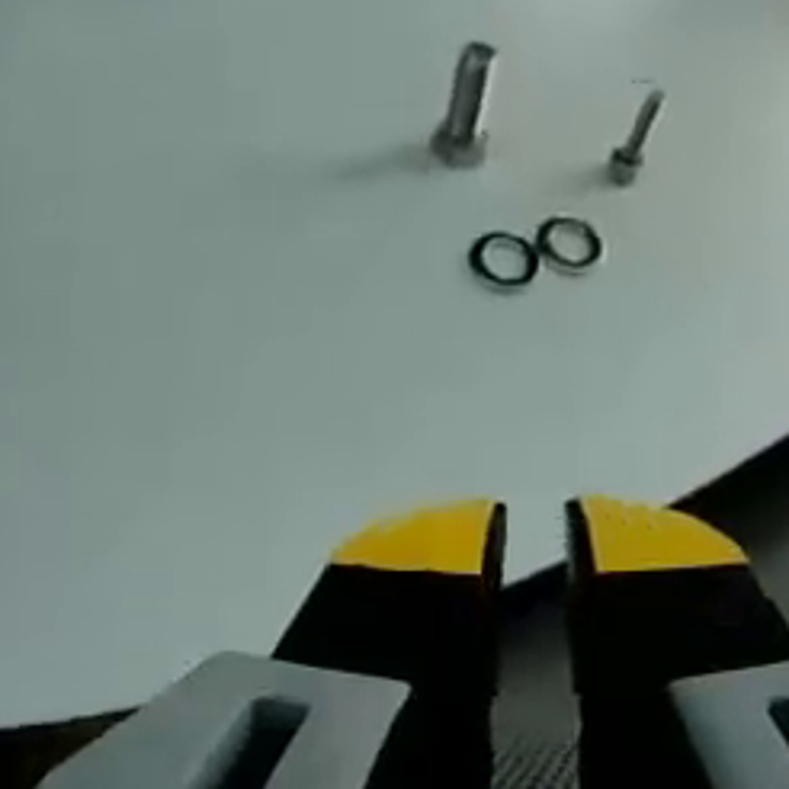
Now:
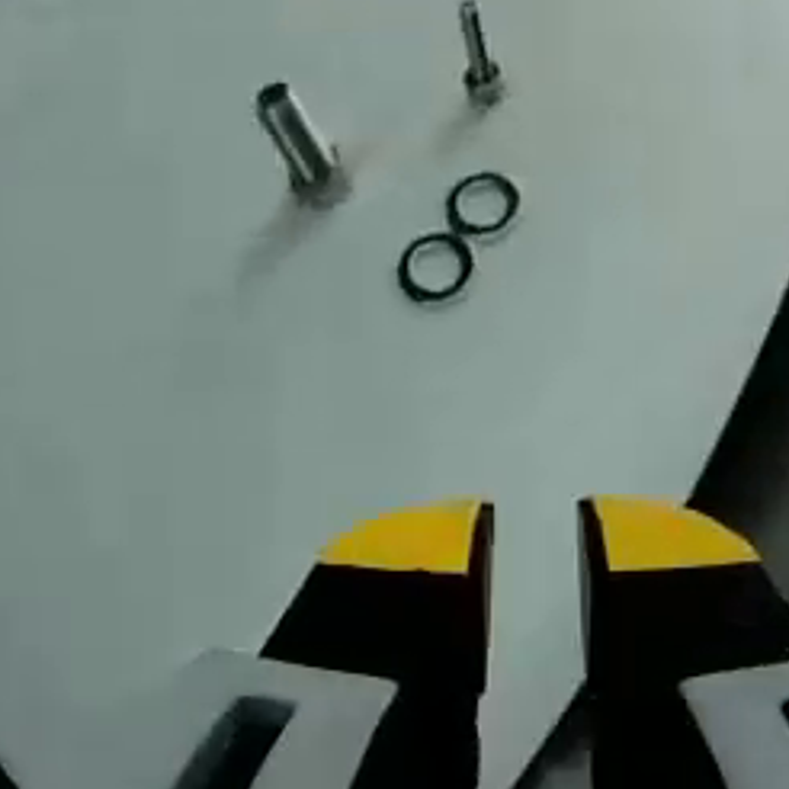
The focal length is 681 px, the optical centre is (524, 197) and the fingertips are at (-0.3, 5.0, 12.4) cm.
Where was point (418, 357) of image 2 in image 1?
[450, 322]
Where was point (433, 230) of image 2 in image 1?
[520, 234]
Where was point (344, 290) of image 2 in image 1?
[421, 234]
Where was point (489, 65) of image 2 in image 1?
[637, 153]
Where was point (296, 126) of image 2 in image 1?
[477, 88]
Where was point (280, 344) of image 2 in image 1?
[346, 231]
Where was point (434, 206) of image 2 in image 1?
[532, 221]
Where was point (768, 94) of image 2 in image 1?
out of view
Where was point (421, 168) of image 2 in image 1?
[539, 190]
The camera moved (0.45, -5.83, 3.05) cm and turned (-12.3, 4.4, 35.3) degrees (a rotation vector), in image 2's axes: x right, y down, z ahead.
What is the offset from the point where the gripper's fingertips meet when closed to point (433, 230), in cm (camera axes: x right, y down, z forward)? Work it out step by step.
Match in image 1: (520, 234)
Lens distortion: small
Without the rotation = (520, 234) rotated by (12.3, -4.4, -35.3) degrees = (449, 107)
Parallax in y = 107 − 230 = -123 px
Pixels from centre = 107 − 197 = -90 px
Depth = (focal length × move down − pixels from centre × move ahead) / parallax = (681 × (-5.83) − (-90) × 3.05) / (-123) = (-3970.23 − (-274.5)) / (-123) = -3695.73 / (-123) = 30.0 cm
Right of the camera = (x − centre x) × depth / focal length = (433 − 524) × 30.0 / 681 = -4.0 cm
Down from the camera = (y − centre y) × depth / focal length = (230 − 197) × 30.0 / 681 = 1.5 cm
From the fingertips = (right, down, depth) − fingertips = (-4.0, 1.5, 30.0) − (-0.3, 5.0, 12.4) = (-3.7, -3.5, 17.6) cm
Between the fingers? no
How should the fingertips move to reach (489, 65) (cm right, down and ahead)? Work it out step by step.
Match in image 1: (637, 153)
Lens distortion: small
Without the rotation = (637, 153) rotated by (12.3, -4.4, -35.3) degrees = (498, -33)
Parallax in y = -33 − 65 = -98 px
Pixels from centre = -33 − 197 = -230 px
Depth = (focal length × move down − pixels from centre × move ahead) / parallax = (681 × (-5.83) − (-230) × 3.05) / (-98) = (-3970.23 − (-701.5)) / (-98) = -3268.73 / (-98) = 33.4 cm
Right of the camera ≈ -1.8 cm
Down from the camera ≈ -6.6 cm
From the fingertips = (right, down, depth) − fingertips = (-1.8, -6.6, 33.4) − (-0.3, 5.0, 12.4) = (-1.5, -11.6, 21.0) cm
Between the fingers? no
